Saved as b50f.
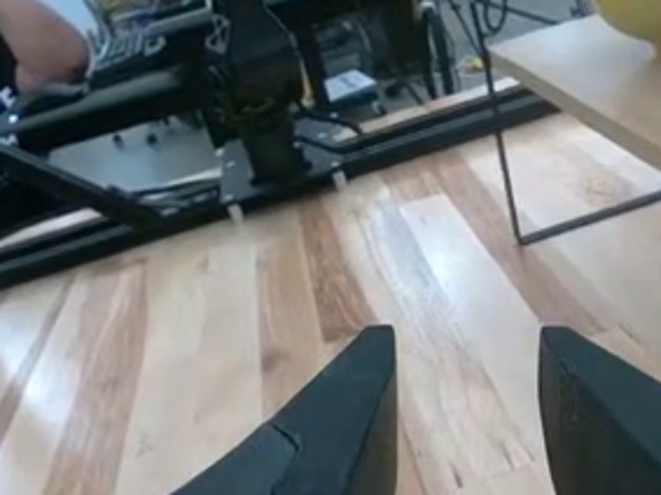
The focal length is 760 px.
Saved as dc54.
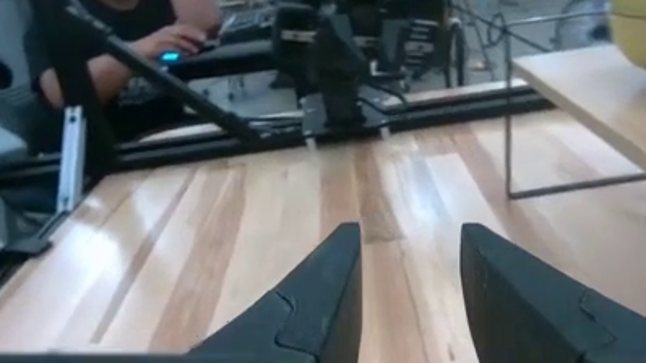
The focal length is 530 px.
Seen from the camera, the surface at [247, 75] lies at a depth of 131.5 centimetres.
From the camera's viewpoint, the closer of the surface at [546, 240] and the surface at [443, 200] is the surface at [546, 240].
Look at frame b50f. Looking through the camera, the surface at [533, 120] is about 79.3 centimetres away.
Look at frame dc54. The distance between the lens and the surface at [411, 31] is 59.6 centimetres.
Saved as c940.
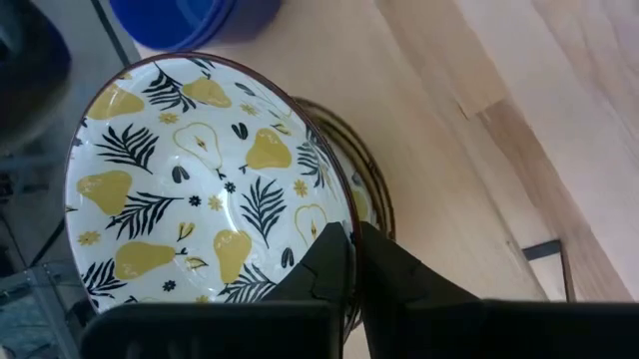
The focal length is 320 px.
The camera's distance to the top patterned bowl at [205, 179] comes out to 14.9 centimetres.
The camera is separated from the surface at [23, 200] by 340.1 centimetres.
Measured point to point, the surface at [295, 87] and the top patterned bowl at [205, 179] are 9.2 centimetres apart.
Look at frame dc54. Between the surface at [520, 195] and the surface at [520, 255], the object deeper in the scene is the surface at [520, 195].
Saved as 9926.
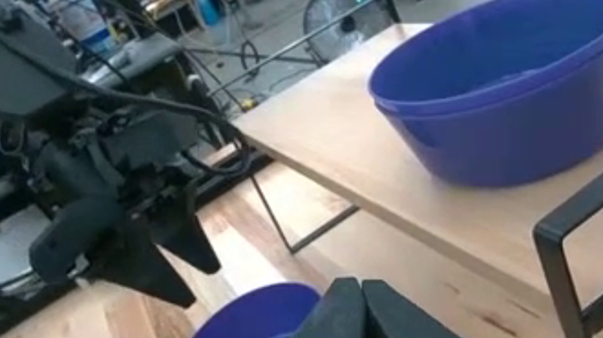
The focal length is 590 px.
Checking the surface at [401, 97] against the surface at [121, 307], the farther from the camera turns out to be the surface at [121, 307].
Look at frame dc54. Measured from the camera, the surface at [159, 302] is 48.9 centimetres away.
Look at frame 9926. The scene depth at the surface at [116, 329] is 63.1 centimetres.
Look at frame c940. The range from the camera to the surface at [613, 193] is 25.0 centimetres.
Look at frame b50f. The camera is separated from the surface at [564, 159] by 67.7 centimetres.
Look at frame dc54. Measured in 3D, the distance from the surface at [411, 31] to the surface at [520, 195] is 22.3 centimetres.
